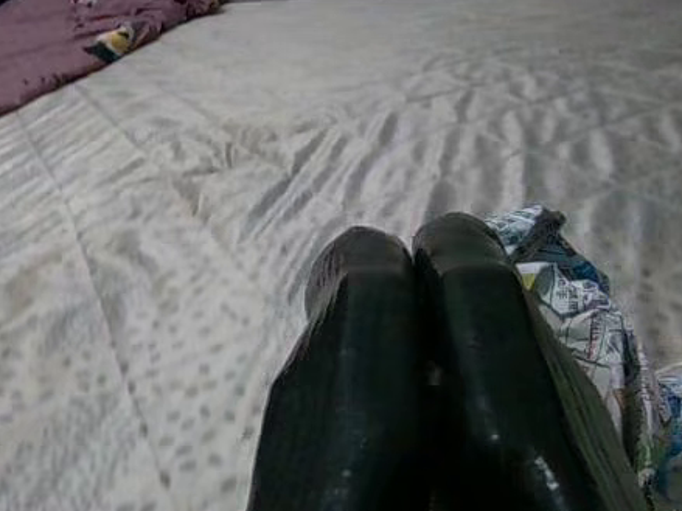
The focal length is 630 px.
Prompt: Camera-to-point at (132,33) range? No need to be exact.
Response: 1134 mm

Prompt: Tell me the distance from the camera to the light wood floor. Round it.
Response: not visible

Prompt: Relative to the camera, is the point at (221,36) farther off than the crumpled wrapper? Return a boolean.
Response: true

